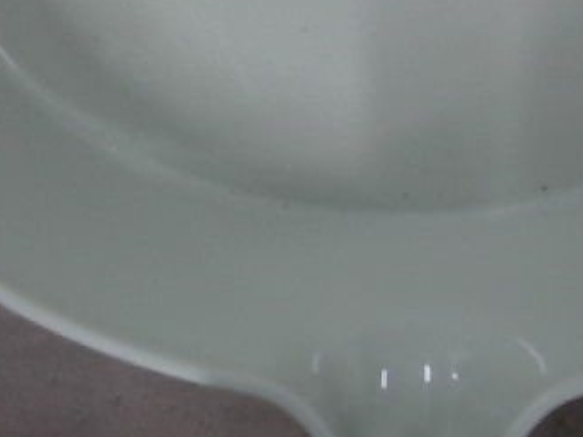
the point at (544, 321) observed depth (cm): 15.9
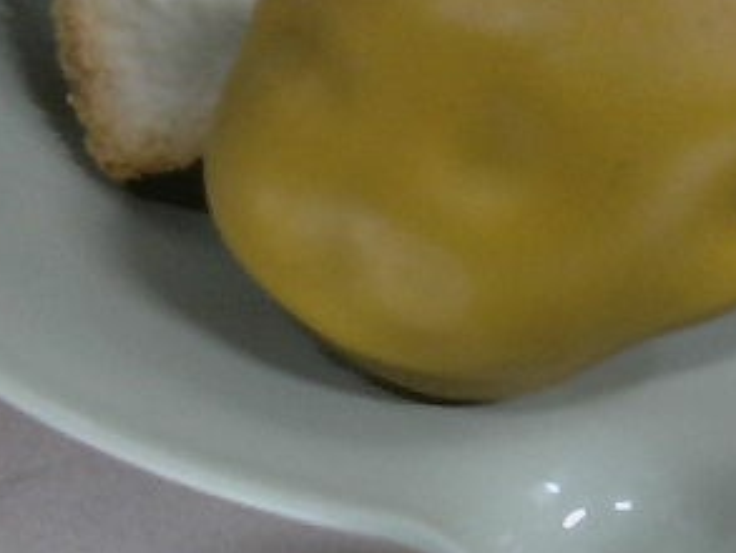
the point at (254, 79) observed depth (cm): 13.1
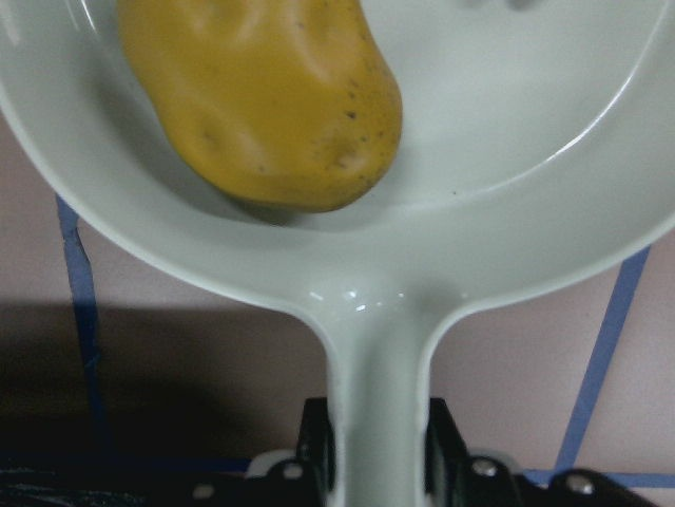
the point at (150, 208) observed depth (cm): 15.2
